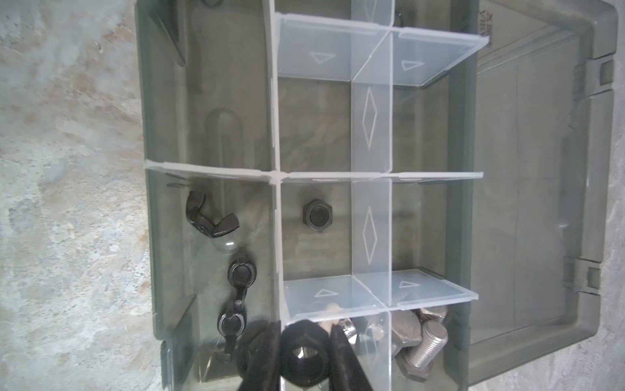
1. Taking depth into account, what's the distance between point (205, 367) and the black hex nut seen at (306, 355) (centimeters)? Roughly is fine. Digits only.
12
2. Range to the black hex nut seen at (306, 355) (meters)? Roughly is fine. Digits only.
0.09
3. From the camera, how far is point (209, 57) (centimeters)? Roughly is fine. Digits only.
15
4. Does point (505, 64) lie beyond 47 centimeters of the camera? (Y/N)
N.
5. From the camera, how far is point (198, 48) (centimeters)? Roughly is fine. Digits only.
15
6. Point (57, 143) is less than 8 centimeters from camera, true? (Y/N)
N.
